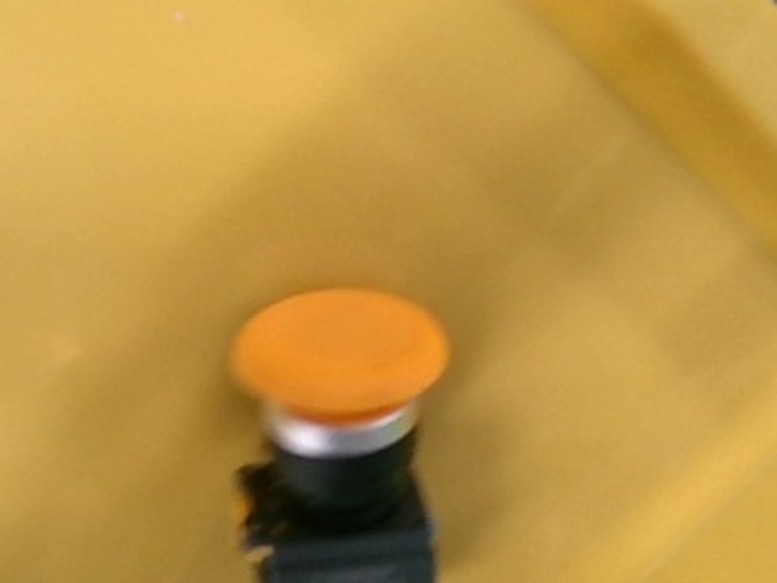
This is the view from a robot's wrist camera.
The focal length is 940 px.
the orange-yellow button at (x=338, y=358) - width (centimetres): 3.9
the orange-yellow button at (x=338, y=358) depth (centimetres): 16.7
